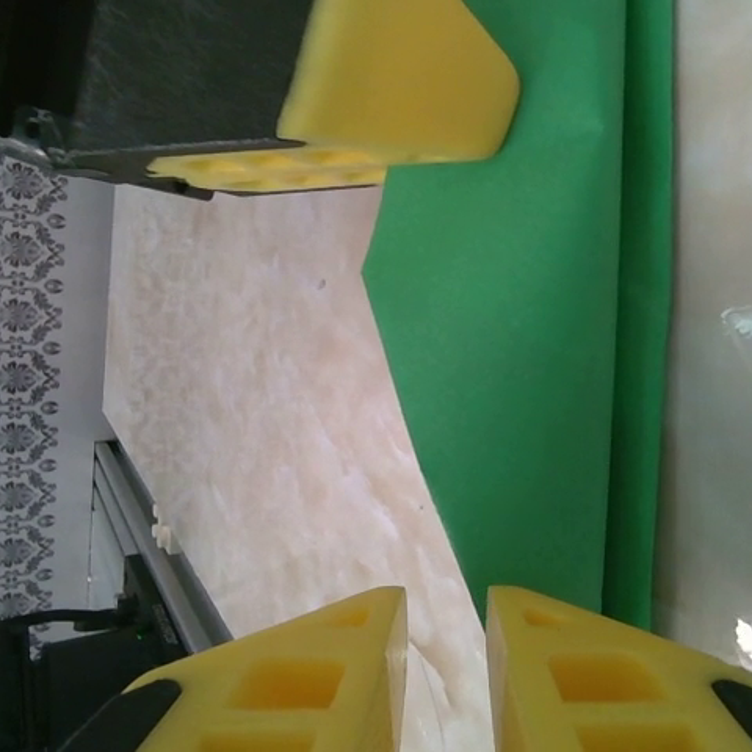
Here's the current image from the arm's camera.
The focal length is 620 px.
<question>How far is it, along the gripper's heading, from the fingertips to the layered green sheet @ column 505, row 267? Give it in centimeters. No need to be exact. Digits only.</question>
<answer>3</answer>
